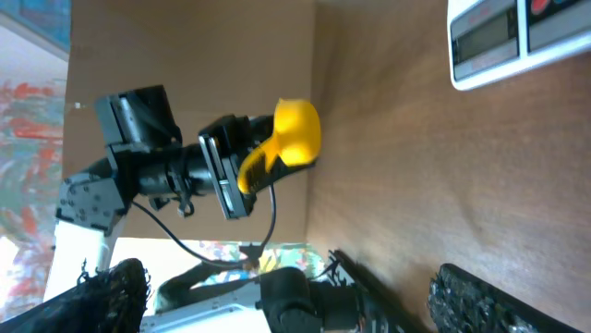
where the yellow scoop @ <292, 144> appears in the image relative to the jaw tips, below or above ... above
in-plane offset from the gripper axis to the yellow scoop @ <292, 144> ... 0.2cm left; 2.3cm down
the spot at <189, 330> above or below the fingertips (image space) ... below
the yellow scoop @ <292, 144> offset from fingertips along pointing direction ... 18.1cm
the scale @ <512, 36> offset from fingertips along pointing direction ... 16.3cm
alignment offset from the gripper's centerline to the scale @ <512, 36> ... 15.7cm right; 6.7cm up
